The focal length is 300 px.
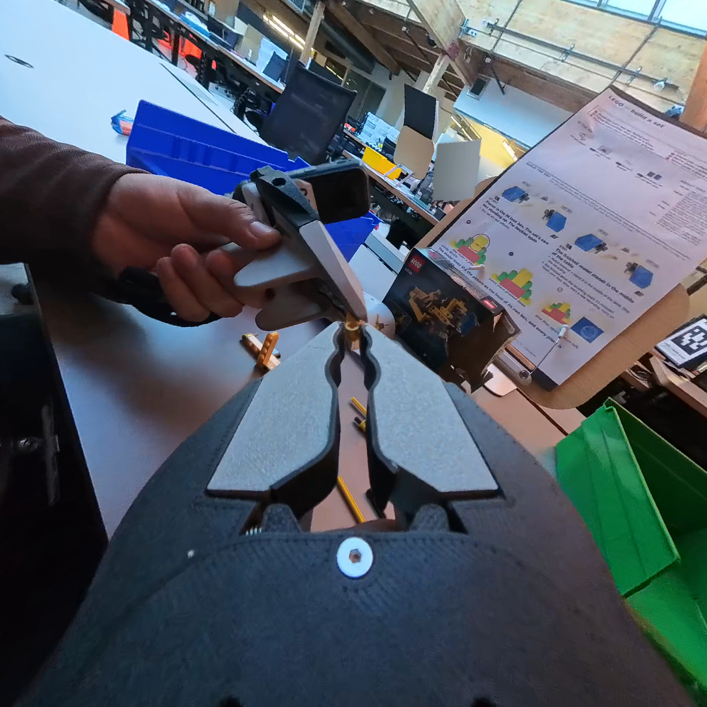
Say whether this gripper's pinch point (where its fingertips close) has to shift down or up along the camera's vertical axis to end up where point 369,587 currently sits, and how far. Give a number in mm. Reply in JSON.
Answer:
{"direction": "down", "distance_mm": 51}

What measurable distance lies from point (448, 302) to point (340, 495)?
0.282 meters

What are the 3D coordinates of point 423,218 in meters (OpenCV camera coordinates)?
(0.486, -0.940, 2.066)

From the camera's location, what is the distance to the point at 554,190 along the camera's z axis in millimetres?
454

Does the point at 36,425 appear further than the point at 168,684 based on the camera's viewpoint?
Yes

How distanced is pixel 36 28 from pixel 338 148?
4756 mm

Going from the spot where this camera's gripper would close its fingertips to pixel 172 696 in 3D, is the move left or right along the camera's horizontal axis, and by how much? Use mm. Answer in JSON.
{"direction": "left", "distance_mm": 22}

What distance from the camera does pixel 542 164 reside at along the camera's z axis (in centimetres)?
46.9

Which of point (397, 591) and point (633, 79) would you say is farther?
point (633, 79)

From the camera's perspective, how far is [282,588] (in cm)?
4.6

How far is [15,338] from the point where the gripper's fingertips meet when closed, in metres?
0.402

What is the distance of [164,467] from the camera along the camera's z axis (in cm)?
6.9

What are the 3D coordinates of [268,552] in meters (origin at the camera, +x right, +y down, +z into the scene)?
(-0.014, 0.034, 0.050)

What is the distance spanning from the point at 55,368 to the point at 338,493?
0.212 m

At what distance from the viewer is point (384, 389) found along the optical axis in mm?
93

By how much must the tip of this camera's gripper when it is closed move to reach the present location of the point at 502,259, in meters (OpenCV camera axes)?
(0.231, -0.132, 0.305)

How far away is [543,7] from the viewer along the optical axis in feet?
14.991

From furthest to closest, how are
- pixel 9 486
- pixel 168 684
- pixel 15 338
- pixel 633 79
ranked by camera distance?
pixel 633 79 > pixel 15 338 > pixel 9 486 > pixel 168 684

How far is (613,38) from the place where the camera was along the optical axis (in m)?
4.188

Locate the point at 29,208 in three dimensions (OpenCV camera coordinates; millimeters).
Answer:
(-195, -87, 178)

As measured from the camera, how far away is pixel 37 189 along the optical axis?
6.94 inches

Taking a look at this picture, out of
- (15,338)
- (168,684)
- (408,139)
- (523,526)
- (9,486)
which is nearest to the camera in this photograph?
(168,684)

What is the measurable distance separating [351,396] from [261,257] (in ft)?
0.589

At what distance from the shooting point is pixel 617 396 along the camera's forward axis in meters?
2.026

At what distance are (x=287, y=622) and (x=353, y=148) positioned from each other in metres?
5.811

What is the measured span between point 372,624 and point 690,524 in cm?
61.5

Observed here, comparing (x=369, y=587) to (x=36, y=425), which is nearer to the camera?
(x=369, y=587)
